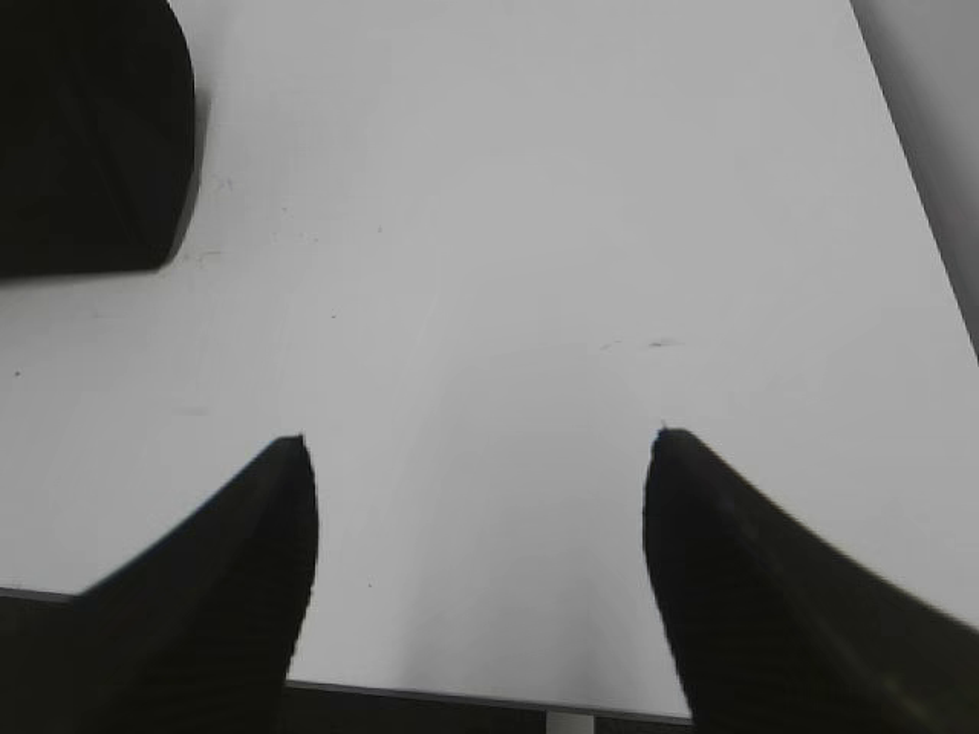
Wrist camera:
**vertical gripper-frame offset to the bag @ (84,136)? Tell me briefly.**
About 1.8 centimeters up.

**Does the bag @ (84,136) sit on the left-hand side of the gripper in this picture?**
Yes.

**Approach-axis distance from fingertips to the bag @ (84,136), please. Answer in a sentence.**
The bag @ (84,136) is 23.8 centimeters ahead.

